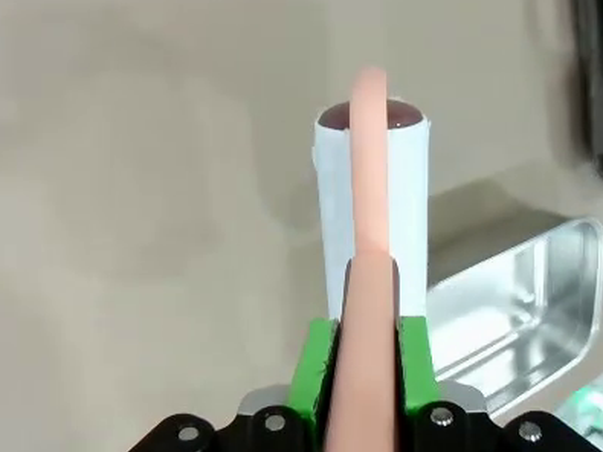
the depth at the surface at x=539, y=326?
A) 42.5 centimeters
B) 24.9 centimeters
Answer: A) 42.5 centimeters
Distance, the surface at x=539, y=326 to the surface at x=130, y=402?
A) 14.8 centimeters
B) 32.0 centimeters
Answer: B) 32.0 centimeters
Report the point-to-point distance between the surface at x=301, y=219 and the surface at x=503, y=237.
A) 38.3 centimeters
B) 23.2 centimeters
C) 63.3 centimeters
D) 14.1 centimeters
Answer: D) 14.1 centimeters
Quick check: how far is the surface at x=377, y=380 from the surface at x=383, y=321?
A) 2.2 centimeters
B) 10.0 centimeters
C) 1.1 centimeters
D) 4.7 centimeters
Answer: A) 2.2 centimeters
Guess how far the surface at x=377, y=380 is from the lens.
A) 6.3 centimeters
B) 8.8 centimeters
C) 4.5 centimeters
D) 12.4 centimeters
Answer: D) 12.4 centimeters
